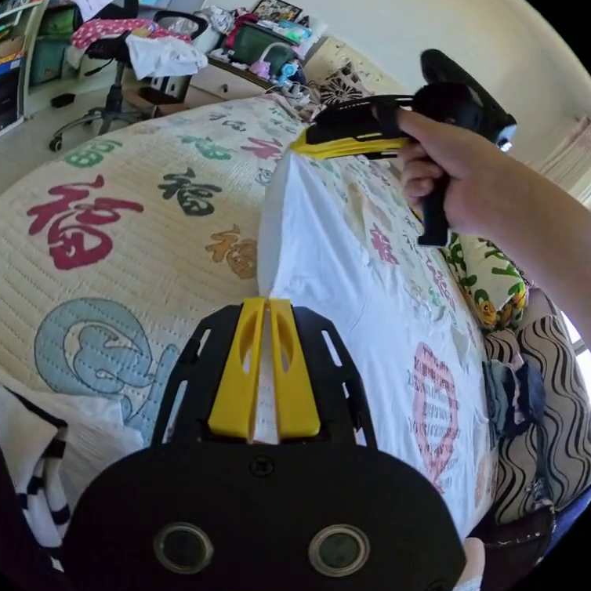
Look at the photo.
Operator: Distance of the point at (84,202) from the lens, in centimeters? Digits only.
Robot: 15.2
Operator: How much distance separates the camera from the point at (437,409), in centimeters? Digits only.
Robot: 35.1
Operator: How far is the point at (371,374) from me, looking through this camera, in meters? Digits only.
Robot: 0.280
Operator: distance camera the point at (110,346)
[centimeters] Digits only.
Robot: 12.9
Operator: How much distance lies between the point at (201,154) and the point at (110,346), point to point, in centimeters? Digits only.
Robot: 32.8
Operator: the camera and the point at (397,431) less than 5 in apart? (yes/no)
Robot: no
